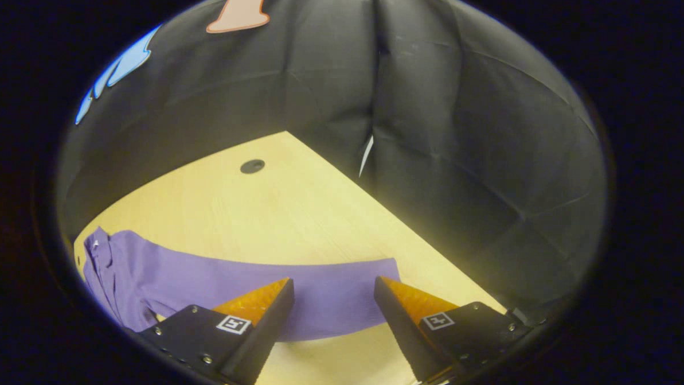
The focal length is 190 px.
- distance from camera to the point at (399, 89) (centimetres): 44.0
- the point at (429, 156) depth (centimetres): 48.4
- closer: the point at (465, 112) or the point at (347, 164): point at (465, 112)
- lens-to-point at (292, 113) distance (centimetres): 46.5
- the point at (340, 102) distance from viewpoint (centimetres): 50.7
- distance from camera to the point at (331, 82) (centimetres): 44.8
